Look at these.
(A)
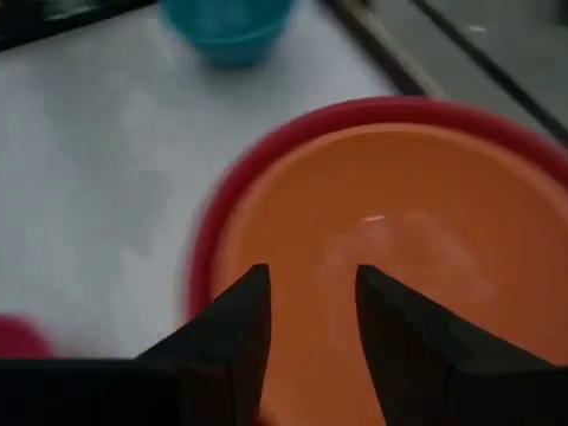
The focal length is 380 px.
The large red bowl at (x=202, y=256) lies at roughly 23.8 centimetres from the camera.
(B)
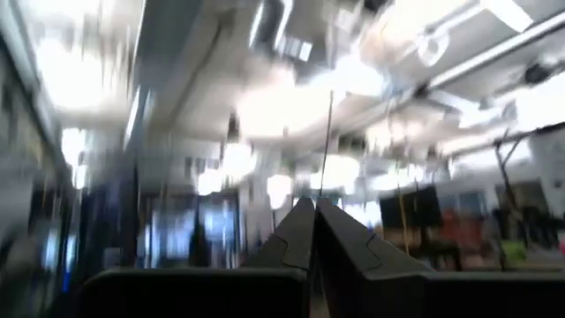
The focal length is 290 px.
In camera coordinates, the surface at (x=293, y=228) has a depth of 7.7 centimetres.
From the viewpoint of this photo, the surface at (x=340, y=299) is 7.1 centimetres away.
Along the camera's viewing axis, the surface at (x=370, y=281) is 5.3 centimetres out.
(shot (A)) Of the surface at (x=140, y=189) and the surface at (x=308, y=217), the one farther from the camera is the surface at (x=140, y=189).
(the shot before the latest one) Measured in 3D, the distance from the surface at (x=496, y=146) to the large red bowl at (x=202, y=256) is 20.8 centimetres.
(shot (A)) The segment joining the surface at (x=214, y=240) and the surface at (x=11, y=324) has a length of 17.8 centimetres.
